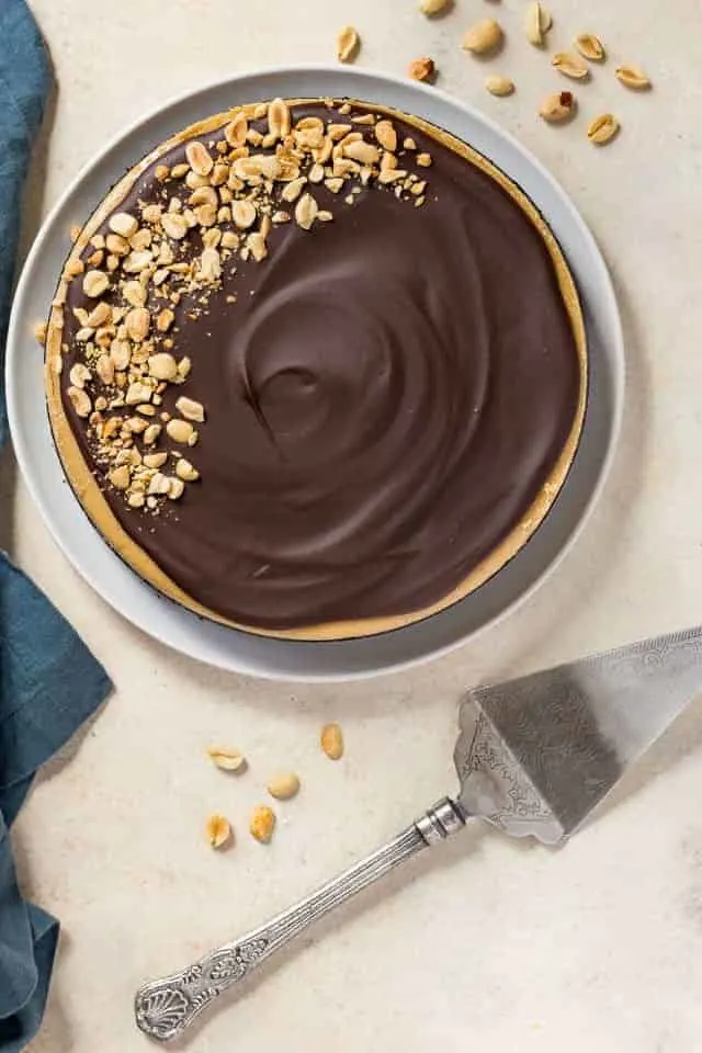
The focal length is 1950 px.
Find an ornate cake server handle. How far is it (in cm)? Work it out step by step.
Location: (272, 936)
Edges: (137, 1025), (460, 807)
Apparent span = √((460 - 137)² + (1025 - 807)²) = 390 px
Physical span ≈ 18.3 cm
Depth = focal length · physical span / apparent span = 1950 · 18.3 / 390 = 91.5 cm
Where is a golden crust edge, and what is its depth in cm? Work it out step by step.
Location: (326, 629)
Edges: (54, 431), (585, 378)
Apparent span = √((585 - 54)² + (431 - 378)²) = 534 px
Physical span ≈ 23.0 cm
Depth = focal length · physical span / apparent span = 1950 · 23.0 / 534 = 84.0 cm
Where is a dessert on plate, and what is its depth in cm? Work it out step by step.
Location: (317, 366)
Edges: (71, 252), (563, 480)
Apparent span = √((563 - 71)² + (480 - 252)²) = 542 px
Physical span ≈ 23.1 cm
Depth = focal length · physical span / apparent span = 1950 · 23.1 / 542 = 83.1 cm
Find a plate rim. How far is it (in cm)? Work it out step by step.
Location: (361, 80)
Edges: (27, 484), (593, 242)
Apparent span = √((593 - 27)² + (484 - 242)²) = 616 px
Physical span ≈ 27.7 cm
Depth = focal length · physical span / apparent span = 1950 · 27.7 / 616 = 87.7 cm
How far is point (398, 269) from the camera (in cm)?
82.6
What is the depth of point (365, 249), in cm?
82.8
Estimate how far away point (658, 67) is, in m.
0.898
